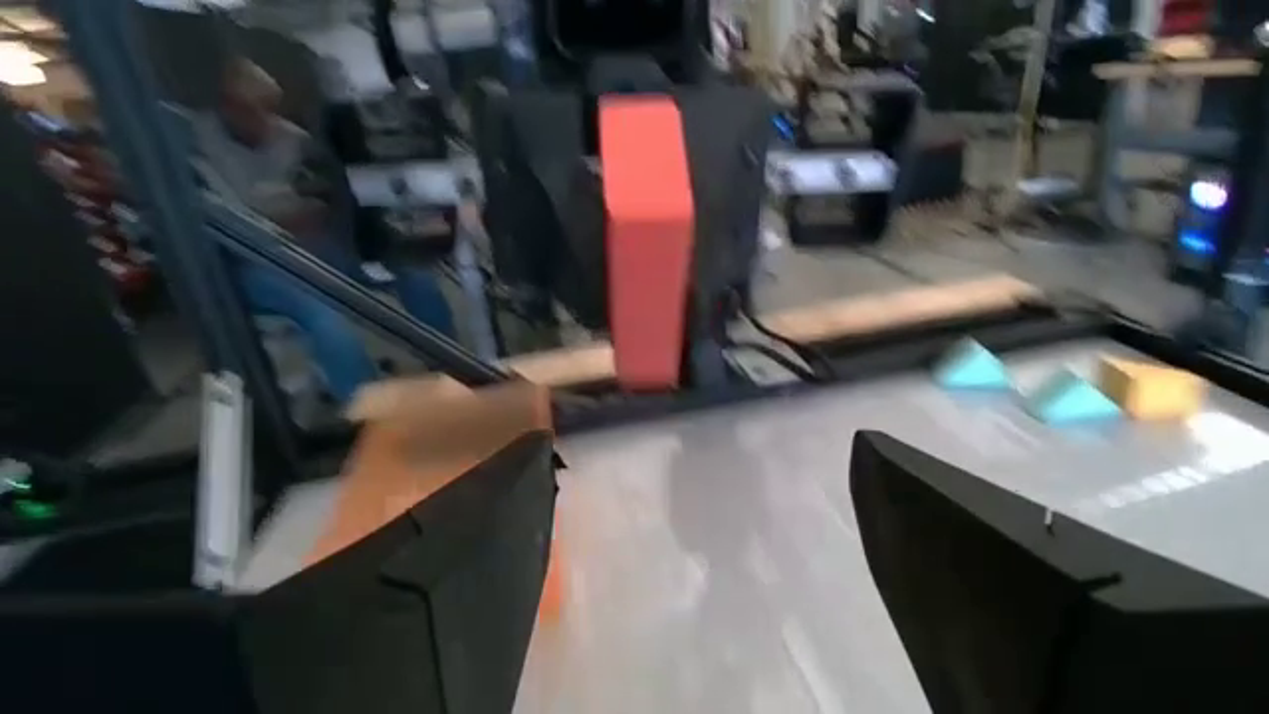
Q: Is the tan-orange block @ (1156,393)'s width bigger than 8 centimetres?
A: No
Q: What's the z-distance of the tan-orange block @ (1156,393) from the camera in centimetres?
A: Roughly 45.6 centimetres
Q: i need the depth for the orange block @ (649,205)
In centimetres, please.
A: Roughly 12.0 centimetres
